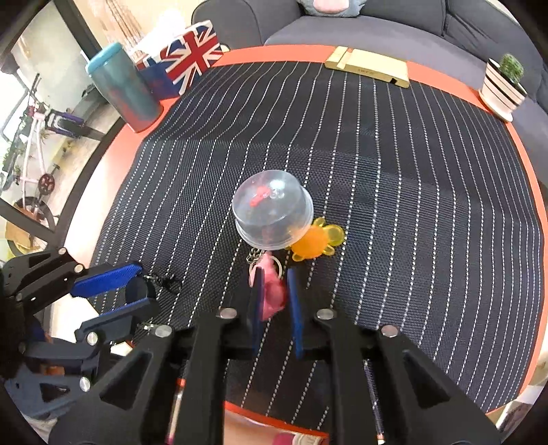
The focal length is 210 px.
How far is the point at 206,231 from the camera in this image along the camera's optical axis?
0.175 metres

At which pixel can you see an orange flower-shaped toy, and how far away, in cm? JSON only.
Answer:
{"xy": [317, 240], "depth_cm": 14.3}

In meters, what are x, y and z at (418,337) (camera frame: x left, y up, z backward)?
(-0.107, -0.086, -0.111)

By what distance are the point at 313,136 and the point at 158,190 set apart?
173 mm

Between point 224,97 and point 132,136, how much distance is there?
0.173 meters

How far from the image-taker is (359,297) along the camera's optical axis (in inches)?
5.25

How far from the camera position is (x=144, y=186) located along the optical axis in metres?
0.214

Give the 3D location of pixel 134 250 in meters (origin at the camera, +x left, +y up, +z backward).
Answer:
(0.145, -0.030, -0.183)

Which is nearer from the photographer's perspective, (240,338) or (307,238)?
(240,338)

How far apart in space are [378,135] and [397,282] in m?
0.143

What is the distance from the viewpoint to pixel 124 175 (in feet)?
0.778

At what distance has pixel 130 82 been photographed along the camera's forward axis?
200 millimetres

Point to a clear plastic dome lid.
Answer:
[272, 214]

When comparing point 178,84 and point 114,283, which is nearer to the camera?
point 114,283

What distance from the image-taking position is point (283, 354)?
0.415 feet

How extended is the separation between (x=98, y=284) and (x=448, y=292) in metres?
0.254

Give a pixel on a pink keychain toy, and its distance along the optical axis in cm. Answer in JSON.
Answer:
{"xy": [272, 291], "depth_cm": 12.3}

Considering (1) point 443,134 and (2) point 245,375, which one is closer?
(2) point 245,375

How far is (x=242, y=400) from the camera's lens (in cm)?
11.4

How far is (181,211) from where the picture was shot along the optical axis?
18.8cm
